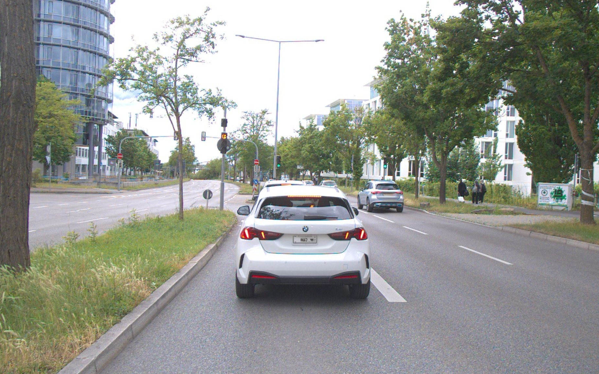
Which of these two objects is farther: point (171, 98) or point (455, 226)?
point (455, 226)

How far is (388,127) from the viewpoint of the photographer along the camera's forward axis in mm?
39271

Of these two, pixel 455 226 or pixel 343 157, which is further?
pixel 343 157

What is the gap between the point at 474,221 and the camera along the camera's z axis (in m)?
21.0

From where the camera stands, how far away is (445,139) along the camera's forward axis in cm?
3257

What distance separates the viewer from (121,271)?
671cm

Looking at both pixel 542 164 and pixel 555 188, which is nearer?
pixel 555 188

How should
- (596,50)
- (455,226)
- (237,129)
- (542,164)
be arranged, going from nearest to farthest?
(596,50) → (455,226) → (542,164) → (237,129)

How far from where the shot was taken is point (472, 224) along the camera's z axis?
19945 mm

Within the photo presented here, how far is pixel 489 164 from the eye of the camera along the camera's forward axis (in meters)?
53.8

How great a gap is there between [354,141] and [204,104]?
4922 cm

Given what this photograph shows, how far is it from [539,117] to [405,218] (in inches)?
552

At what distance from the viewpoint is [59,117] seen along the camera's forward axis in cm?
5072

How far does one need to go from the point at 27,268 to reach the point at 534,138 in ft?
108

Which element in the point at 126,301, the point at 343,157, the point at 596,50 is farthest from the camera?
the point at 343,157

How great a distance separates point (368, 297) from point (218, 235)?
7.32 meters

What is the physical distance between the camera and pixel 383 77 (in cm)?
3386

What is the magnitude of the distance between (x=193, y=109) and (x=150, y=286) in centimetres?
917

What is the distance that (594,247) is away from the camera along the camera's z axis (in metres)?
12.8

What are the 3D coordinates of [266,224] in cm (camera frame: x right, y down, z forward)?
(-41, 44, 650)

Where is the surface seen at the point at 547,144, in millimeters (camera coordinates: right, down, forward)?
(14467, -2337, 30691)

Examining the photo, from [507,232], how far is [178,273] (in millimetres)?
12389

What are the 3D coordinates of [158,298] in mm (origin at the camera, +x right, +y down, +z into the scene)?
(-1709, 1281, 6374)
